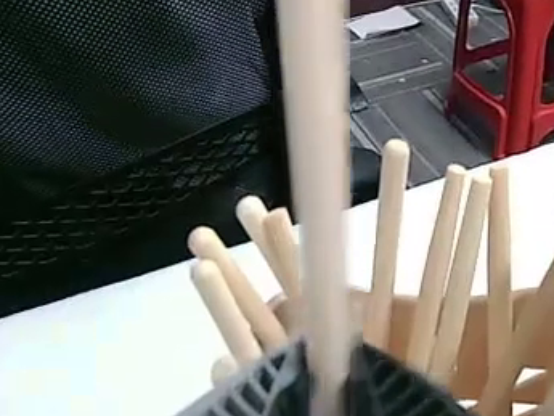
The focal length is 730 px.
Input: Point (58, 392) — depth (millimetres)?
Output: 295 millimetres
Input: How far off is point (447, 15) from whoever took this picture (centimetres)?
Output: 190.1 centimetres
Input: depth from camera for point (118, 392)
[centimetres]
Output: 29.2 centimetres
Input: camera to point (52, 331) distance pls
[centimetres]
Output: 31.3 centimetres
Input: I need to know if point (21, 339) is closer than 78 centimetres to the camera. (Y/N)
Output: Y
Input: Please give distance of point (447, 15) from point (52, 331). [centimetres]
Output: 176.9 centimetres
